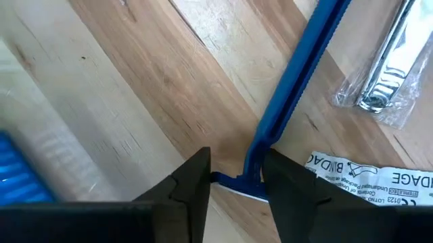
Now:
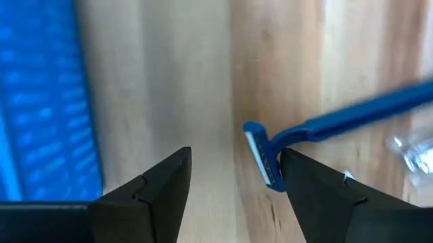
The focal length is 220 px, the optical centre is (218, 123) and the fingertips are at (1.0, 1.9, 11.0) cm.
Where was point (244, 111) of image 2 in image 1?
[187, 146]
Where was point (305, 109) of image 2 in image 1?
[243, 120]
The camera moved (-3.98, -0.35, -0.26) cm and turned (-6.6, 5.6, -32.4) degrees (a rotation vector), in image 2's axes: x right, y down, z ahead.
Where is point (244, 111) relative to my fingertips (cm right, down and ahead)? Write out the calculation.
In image 1: (187, 146)
Lens distortion: small
Without the rotation = (187, 146) rotated by (6.6, -5.6, 32.4) degrees = (165, 96)
Parallax in x = 165 − 244 = -79 px
Pixels from centre = 165 − 218 = -53 px
Depth = (focal length × move right − pixels from centre × move ahead) ÷ parallax = (220 × (-3.98) − (-53) × (-0.26)) ÷ (-79) = (-875.6 − 13.78) ÷ (-79) = -889.38 ÷ (-79) = 11.3 cm
Right of the camera = (x − centre x) × depth ÷ focal length = (244 − 218) × 11.3 ÷ 220 = 1.3 cm
Down from the camera = (y − centre y) × depth ÷ focal length = (111 − 123) × 11.3 ÷ 220 = -0.6 cm
Offset = (right, down, depth) − fingertips = (1.3, -0.6, 11.3) − (1.0, 1.9, 11.0) = (0.3, -2.5, 0.3) cm
Between the fingers? no
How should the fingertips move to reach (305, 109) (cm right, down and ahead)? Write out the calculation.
In image 1: (243, 120)
Lens distortion: small
Without the rotation = (243, 120) rotated by (6.6, -5.6, 32.4) degrees = (227, 104)
Parallax in x = 227 − 305 = -78 px
Pixels from centre = 227 − 218 = 9 px
Depth = (focal length × move right − pixels from centre × move ahead) ÷ parallax = (220 × (-3.98) − 9 × (-0.26)) ÷ (-78) = (-875.6 − (-2.34)) ÷ (-78) = -873.26 ÷ (-78) = 11.2 cm
Right of the camera = (x − centre x) × depth ÷ focal length = (305 − 218) × 11.2 ÷ 220 = 4.4 cm
Down from the camera = (y − centre y) × depth ÷ focal length = (109 − 123) × 11.2 ÷ 220 = -0.7 cm
Offset = (right, down, depth) − fingertips = (4.4, -0.7, 11.2) − (1.0, 1.9, 11.0) = (3.4, -2.6, 0.2) cm
Between the fingers? no
